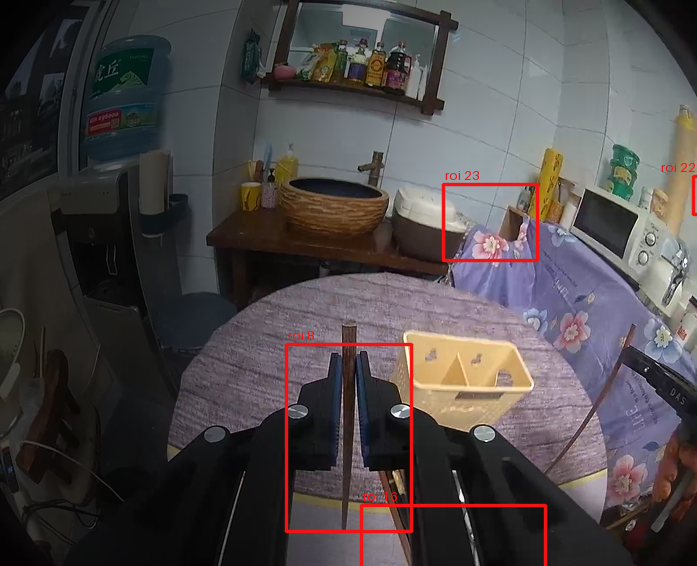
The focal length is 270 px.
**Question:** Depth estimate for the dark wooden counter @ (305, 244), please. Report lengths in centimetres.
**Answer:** 78.6

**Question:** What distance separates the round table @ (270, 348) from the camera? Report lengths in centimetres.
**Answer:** 41.7

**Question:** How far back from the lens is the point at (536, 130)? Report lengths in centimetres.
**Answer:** 93.9

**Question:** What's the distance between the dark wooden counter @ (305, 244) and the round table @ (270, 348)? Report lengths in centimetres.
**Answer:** 43.8

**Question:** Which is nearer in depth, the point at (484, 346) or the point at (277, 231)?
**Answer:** point at (484, 346)

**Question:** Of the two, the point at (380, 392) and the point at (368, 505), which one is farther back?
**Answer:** point at (368, 505)

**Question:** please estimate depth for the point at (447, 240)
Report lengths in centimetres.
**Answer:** 76.6

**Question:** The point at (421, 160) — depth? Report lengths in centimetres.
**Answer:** 107.3

